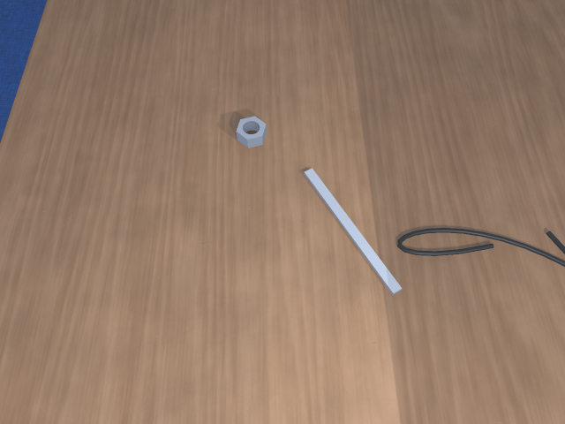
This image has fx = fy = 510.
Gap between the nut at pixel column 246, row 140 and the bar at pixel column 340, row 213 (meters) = 0.065
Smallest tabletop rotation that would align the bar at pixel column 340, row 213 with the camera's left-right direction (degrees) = 60
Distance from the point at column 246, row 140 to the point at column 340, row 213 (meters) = 0.141
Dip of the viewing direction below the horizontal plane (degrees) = 59
